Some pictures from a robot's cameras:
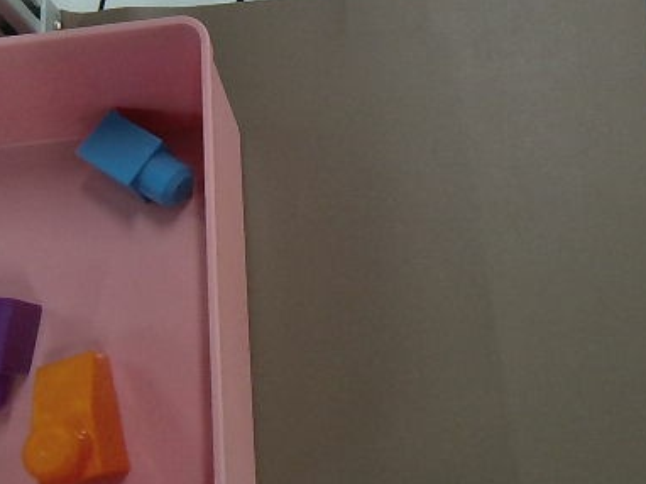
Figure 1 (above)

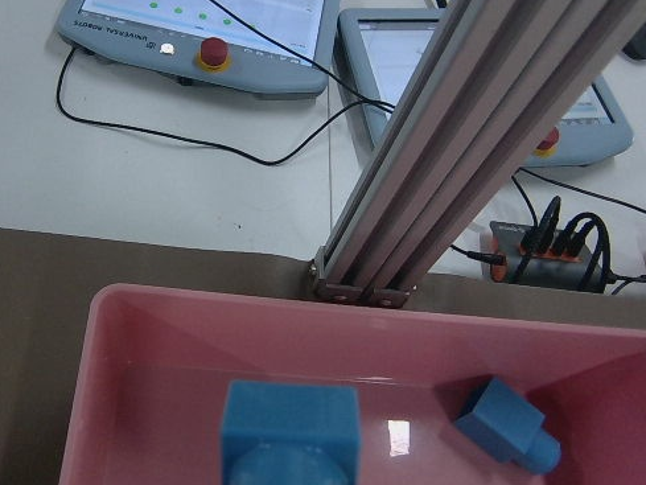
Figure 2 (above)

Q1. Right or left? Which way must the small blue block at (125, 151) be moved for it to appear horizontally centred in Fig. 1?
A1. Right

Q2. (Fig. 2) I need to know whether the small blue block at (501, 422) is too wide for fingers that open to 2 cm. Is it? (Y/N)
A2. Y

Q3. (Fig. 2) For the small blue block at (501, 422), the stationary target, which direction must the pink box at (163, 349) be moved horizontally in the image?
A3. Right

